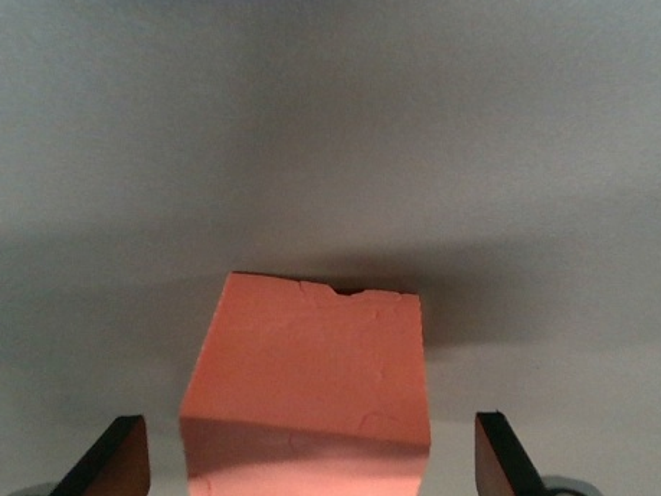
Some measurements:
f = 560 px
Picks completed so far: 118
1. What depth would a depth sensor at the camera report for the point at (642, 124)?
Close to 151 mm.
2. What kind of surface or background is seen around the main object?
It is a plain, smooth grey surface with soft shadows.
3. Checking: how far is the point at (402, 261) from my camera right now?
Looks like 183 mm.
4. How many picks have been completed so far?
118 picks
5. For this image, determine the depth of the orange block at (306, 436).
The depth is 141 mm.
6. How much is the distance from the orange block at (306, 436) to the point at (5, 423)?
roughly 174 mm
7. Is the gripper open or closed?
The gripper is open.
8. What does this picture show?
A reddish-orange block with a chipped edge sits between two dark gripper fingers against a plain grey background.
